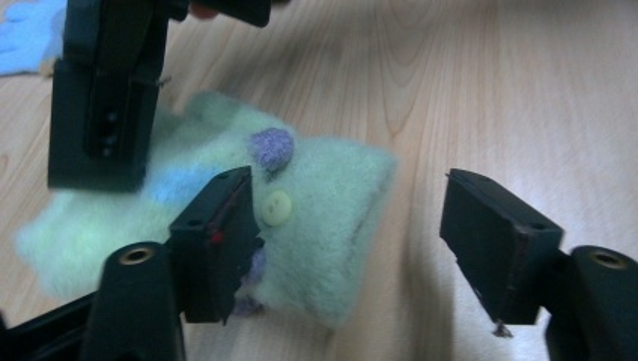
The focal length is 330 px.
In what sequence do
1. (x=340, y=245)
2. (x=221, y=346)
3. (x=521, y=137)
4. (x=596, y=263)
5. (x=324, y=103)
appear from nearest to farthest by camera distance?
(x=596, y=263), (x=340, y=245), (x=221, y=346), (x=521, y=137), (x=324, y=103)

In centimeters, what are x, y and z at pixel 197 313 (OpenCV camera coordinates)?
(-2.6, 2.8, 7.0)

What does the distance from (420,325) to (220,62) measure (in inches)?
6.99

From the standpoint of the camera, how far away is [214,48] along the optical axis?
0.207 meters

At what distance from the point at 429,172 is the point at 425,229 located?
26 millimetres

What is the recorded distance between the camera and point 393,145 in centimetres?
14.6

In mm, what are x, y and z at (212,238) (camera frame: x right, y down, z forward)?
(-22, 12, 66)

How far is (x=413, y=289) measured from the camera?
11.5 centimetres

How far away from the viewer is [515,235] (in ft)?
0.216

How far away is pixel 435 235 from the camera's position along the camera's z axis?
123 mm

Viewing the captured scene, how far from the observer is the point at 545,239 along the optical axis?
0.064 meters

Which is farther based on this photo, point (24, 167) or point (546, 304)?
point (24, 167)

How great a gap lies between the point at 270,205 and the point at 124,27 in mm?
58

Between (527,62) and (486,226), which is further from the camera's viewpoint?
(527,62)

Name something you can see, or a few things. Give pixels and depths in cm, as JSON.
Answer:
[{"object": "pale green felt mitten", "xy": [324, 226], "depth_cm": 9.7}]

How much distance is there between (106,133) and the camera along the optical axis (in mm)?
92

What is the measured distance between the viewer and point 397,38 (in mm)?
181

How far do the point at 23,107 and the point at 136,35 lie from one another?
7.82 inches
